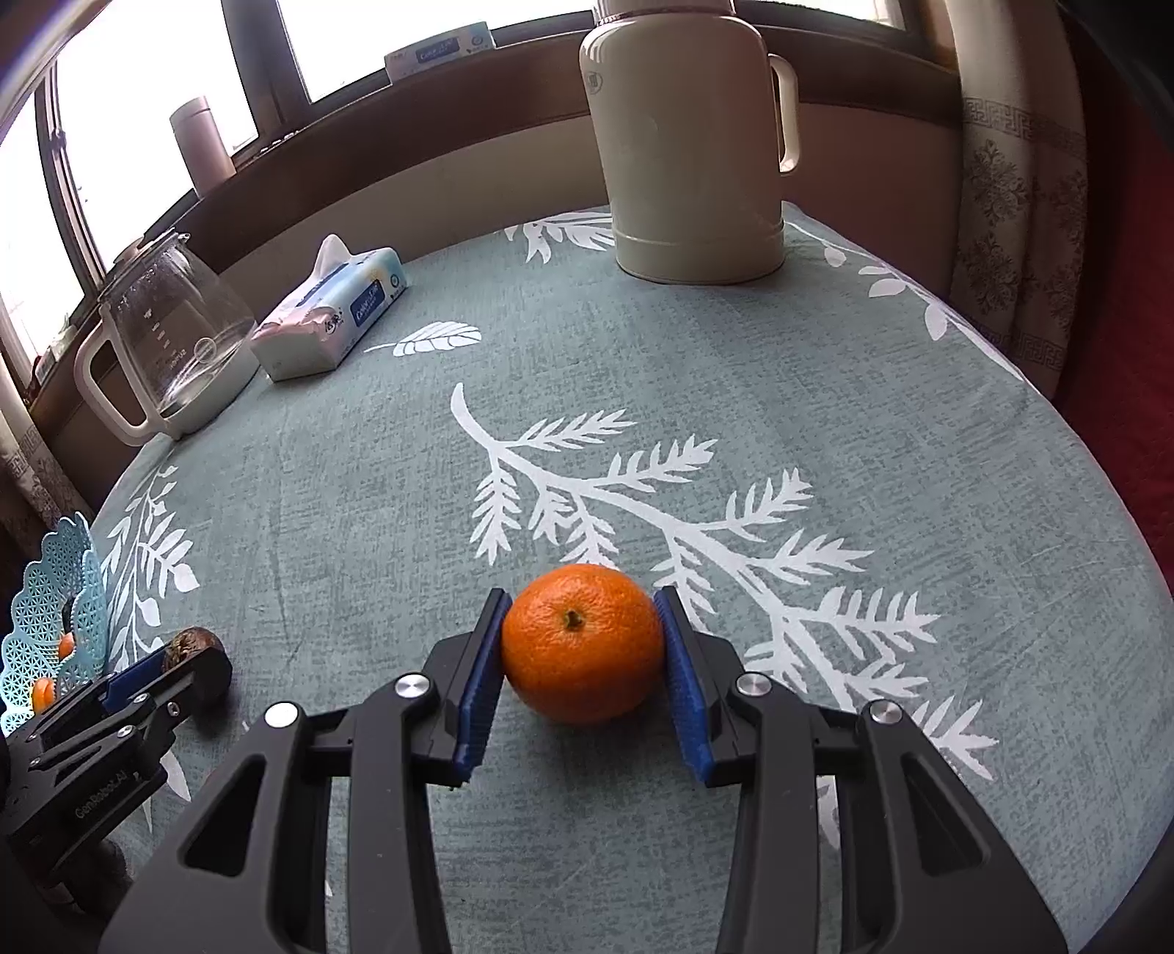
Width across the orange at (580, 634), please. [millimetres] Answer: 36 millimetres
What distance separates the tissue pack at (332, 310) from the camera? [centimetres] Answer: 28.1 centimetres
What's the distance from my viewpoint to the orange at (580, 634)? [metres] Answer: 0.092 metres
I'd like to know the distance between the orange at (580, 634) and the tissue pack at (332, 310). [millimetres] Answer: 311 millimetres
